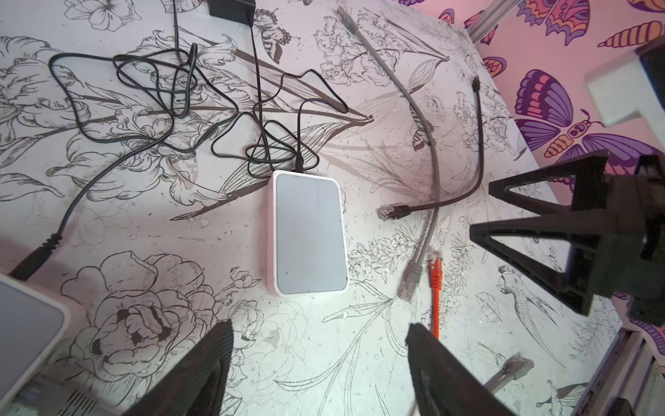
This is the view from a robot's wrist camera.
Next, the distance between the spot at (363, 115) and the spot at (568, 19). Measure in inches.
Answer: approx. 22.3 in
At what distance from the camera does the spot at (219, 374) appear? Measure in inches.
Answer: approx. 3.3 in
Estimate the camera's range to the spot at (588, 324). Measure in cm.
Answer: approx. 39.7 cm
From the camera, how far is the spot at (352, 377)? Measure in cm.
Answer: approx. 20.4 cm
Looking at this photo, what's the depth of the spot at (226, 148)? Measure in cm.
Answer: approx. 22.3 cm
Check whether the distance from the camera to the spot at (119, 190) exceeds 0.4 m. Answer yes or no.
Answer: no
